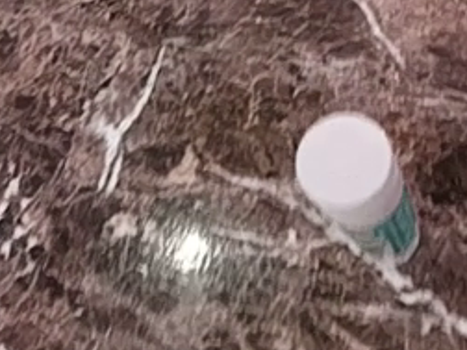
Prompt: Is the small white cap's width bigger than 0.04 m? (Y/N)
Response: N.

